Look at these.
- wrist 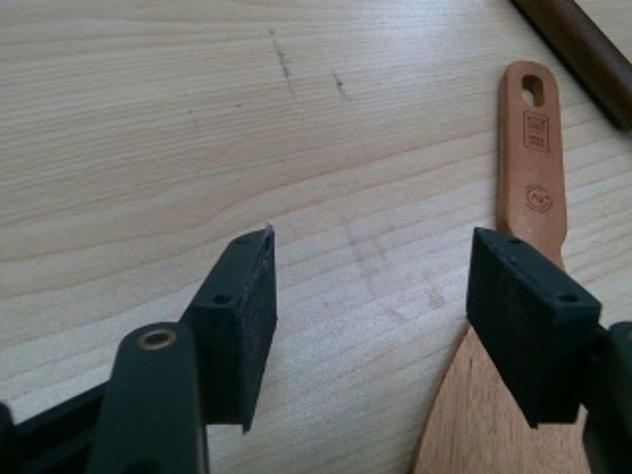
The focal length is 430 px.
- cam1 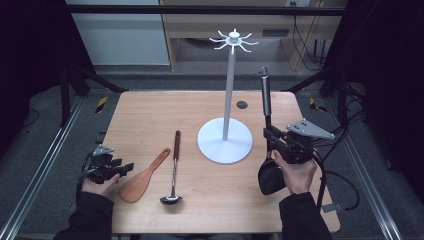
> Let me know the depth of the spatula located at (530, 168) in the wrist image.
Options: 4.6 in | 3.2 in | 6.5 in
6.5 in
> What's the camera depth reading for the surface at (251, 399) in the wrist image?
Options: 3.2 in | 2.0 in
3.2 in
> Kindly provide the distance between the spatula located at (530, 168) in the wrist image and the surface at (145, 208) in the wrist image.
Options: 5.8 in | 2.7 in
5.8 in
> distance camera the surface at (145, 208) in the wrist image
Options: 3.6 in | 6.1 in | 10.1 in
6.1 in
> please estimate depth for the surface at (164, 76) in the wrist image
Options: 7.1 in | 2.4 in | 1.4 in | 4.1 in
7.1 in
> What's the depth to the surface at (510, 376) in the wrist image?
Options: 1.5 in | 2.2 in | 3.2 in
3.2 in
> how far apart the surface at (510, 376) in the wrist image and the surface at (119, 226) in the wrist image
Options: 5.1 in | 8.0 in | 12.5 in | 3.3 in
5.1 in
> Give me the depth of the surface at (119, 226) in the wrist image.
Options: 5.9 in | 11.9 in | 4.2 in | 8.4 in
5.9 in
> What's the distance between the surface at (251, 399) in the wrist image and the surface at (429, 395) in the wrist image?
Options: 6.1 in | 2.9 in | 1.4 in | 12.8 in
2.9 in
